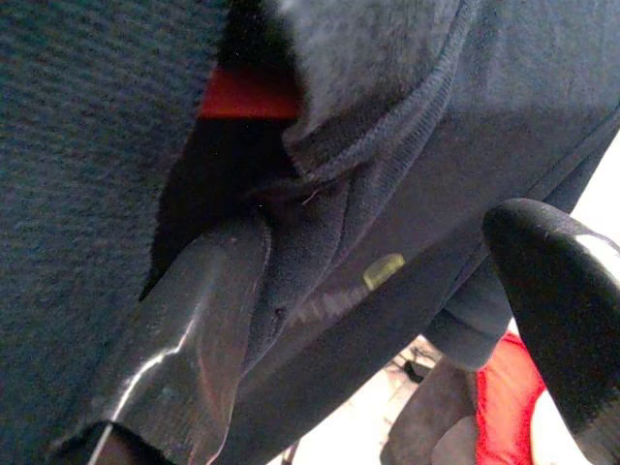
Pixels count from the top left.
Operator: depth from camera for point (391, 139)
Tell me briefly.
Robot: I'd estimate 8.0 cm.
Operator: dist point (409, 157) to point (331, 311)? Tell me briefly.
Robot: My estimate is 10.0 cm.
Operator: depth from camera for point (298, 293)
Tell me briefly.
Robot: Looks like 10.2 cm.
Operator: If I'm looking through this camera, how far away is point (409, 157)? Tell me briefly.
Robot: Roughly 9.5 cm.
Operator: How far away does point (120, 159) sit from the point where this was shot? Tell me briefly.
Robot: Point (120, 159) sits about 5.6 cm away.
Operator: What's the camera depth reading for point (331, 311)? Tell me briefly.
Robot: About 17.7 cm from the camera.
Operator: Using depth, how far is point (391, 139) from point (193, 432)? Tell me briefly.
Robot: Around 6.3 cm.
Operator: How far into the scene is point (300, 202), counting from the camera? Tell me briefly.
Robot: 8.7 cm or so.
